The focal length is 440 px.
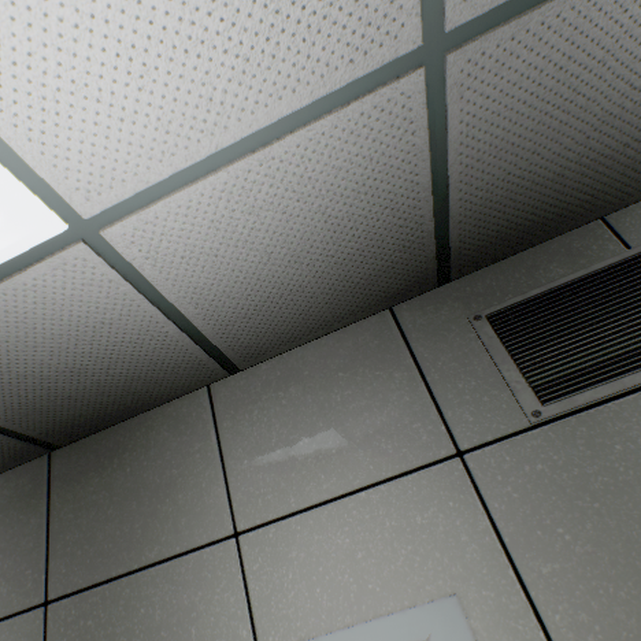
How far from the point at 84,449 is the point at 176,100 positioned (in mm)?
1733

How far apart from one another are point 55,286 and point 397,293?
50.3 inches

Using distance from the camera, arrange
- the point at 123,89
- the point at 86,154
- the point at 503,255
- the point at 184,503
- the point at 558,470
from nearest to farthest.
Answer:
the point at 123,89
the point at 86,154
the point at 558,470
the point at 184,503
the point at 503,255

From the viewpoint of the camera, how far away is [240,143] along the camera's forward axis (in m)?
1.17

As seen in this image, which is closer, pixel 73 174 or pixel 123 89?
pixel 123 89

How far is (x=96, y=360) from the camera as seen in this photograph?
1.63 meters

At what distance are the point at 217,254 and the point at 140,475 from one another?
1.14 metres

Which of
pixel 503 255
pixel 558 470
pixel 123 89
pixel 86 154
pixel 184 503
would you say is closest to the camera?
pixel 123 89

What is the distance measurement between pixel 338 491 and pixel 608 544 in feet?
2.84

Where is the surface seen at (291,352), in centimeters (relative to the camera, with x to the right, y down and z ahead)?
(-14, 16, 201)

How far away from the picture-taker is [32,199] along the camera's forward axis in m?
1.09

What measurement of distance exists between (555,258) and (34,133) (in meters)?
1.84

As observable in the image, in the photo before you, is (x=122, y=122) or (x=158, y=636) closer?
(x=122, y=122)

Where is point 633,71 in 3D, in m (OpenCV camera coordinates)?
(0.88, -0.69, 1.39)

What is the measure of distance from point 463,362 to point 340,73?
1.13 m

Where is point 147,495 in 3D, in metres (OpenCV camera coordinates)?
(-0.77, 0.78, 1.83)

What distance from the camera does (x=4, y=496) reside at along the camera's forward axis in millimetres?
2021

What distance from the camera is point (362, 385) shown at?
183 cm

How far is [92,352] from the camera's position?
159 centimetres

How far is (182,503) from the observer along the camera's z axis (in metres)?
1.76

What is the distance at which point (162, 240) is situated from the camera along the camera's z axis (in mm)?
1305

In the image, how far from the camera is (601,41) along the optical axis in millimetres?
1282

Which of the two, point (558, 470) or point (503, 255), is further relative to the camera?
point (503, 255)
